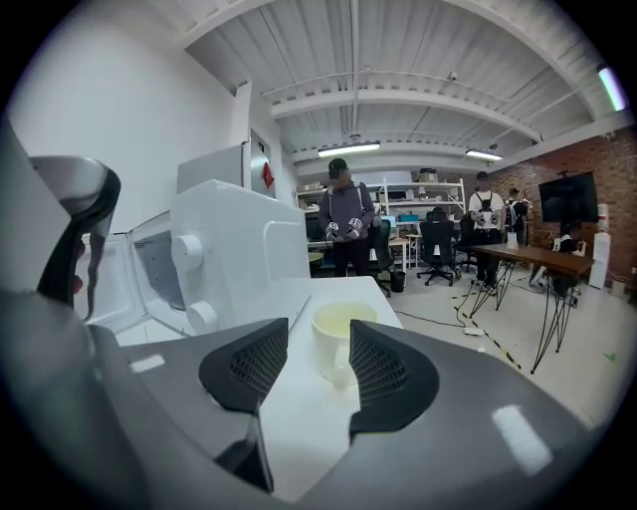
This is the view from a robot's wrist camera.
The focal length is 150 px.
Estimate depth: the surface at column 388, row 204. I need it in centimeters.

282.4 cm

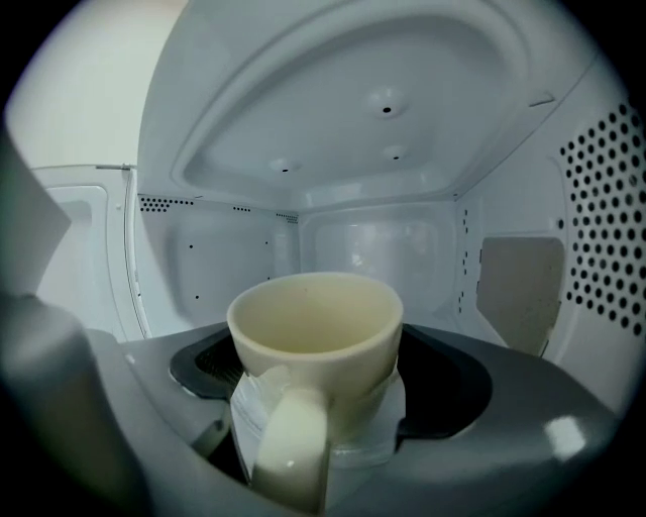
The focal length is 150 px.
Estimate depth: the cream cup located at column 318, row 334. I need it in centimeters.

10.7 cm

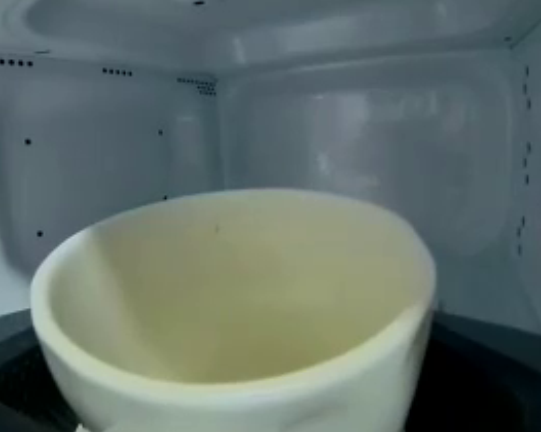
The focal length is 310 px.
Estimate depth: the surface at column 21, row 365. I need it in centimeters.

6.5 cm

